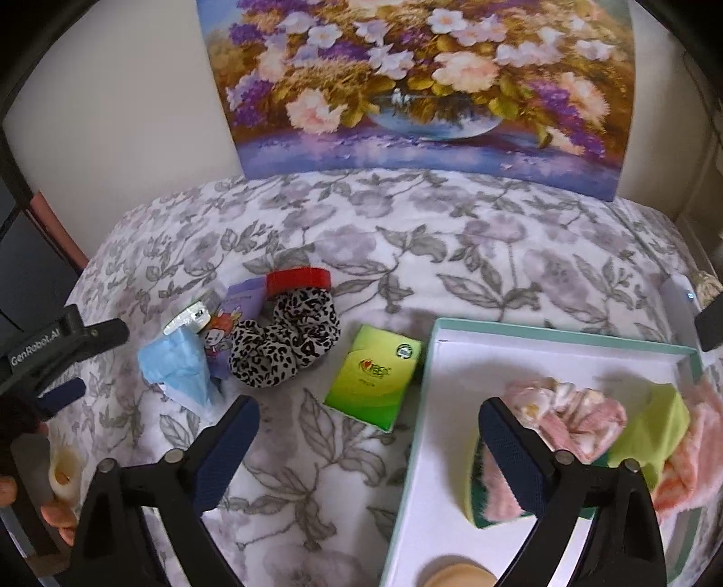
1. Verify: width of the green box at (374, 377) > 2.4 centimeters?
yep
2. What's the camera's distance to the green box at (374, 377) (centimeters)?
about 17.5 centimeters
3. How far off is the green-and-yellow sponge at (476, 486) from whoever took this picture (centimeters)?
about 12.4 centimeters
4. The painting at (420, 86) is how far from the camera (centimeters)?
about 24.1 centimeters
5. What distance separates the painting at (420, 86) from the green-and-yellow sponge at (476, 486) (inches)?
about 15.3 inches
